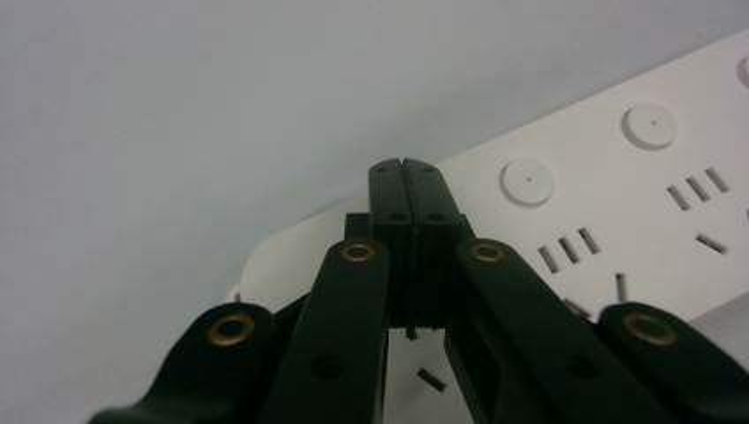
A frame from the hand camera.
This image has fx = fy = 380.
need width of the round button
In meters, please. Answer in JSON.
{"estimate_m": 0.015}
Tell me how far into the scene the round button sits, measured from the camera. In meters, please. Answer in JSON.
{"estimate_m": 0.111}
